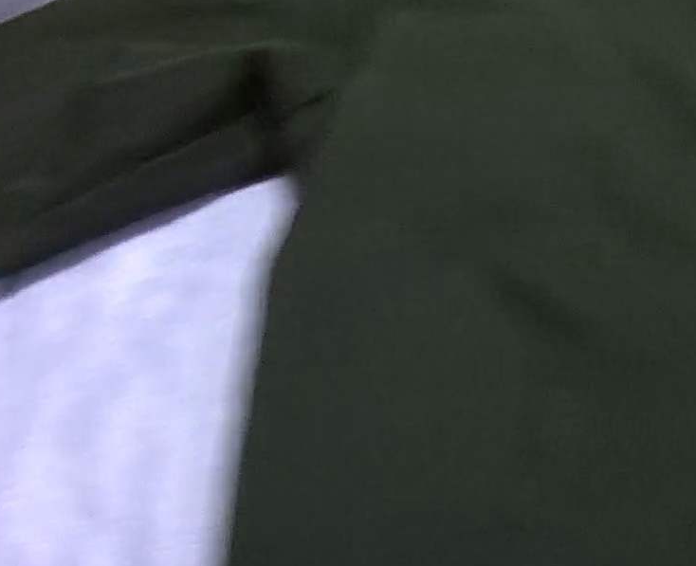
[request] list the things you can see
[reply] dark green garment, white surface
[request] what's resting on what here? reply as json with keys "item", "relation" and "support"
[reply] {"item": "dark green garment", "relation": "on", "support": "white surface"}
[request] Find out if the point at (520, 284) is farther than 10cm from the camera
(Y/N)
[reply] Y.
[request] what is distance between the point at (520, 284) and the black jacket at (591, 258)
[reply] About 3.3cm.
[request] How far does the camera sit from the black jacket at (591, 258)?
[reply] About 27.5cm.
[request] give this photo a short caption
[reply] close-up of a dark green garment laid out flat
